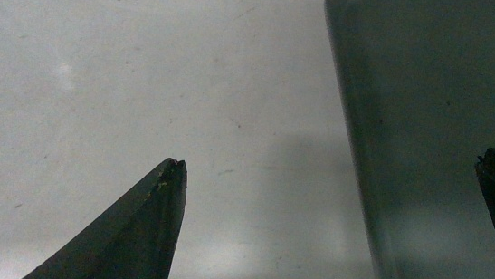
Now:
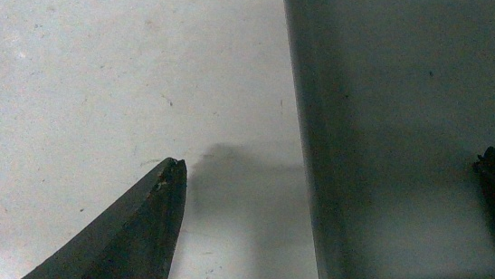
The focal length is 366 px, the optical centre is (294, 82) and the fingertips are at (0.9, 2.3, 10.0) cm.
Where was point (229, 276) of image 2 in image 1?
[294, 262]
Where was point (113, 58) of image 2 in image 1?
[190, 89]
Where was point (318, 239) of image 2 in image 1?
[367, 232]
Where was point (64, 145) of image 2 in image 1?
[156, 158]
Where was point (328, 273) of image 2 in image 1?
[376, 257]
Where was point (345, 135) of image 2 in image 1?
[380, 152]
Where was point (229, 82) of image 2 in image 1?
[285, 109]
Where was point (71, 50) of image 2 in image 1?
[156, 82]
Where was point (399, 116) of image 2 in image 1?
[424, 138]
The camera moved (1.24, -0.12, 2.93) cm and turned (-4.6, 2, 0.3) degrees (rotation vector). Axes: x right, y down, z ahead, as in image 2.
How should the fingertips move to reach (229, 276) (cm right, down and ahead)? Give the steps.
Match in image 1: (294, 262)
Lens distortion: small
With the camera's turn undone = (294, 262) rotated by (4.6, -2, -0.3) degrees = (282, 227)
Parallax in x = 282 - 229 = 53 px
Pixels from centre = 282 - 294 = -12 px
Depth = (focal length * move right - pixels from centre * move ahead) / parallax = (366 * 1.24 - (-12) * 2.93) / 53 = (453.84 - (-35.16)) / 53 = 489 / 53 = 9.2 cm
Right of the camera = (x - centre x) * depth / focal length = (229 - 294) * 9.2 / 366 = -1.6 cm
Down from the camera = (y - centre y) * depth / focal length = (276 - 82) * 9.2 / 366 = 4.9 cm
From the fingertips = (right, down, depth) - fingertips = (-1.6, 4.9, 9.2) - (0.9, 2.3, 10.0) = (-2.5, 2.6, -0.8) cm
Between the fingers? no
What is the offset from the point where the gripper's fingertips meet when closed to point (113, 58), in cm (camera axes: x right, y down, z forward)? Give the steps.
Match in image 1: (190, 89)
Lens distortion: small
With the camera's turn undone = (190, 89) rotated by (4.6, -2, -0.3) degrees = (176, 60)
Parallax in x = 176 - 113 = 63 px
Pixels from centre = 176 - 294 = -118 px
Depth = (focal length * move right - pixels from centre * move ahead) / parallax = (366 * 1.24 - (-118) * 2.93) / 63 = (453.84 - (-345.74)) / 63 = 799.58 / 63 = 12.7 cm
Right of the camera = (x - centre x) * depth / focal length = (113 - 294) * 12.7 / 366 = -6.3 cm
Down from the camera = (y - centre y) * depth / focal length = (58 - 82) * 12.7 / 366 = -0.8 cm
From the fingertips = (right, down, depth) - fingertips = (-6.3, -0.8, 12.7) - (0.9, 2.3, 10.0) = (-7.2, -3.1, 2.7) cm
Between the fingers? no
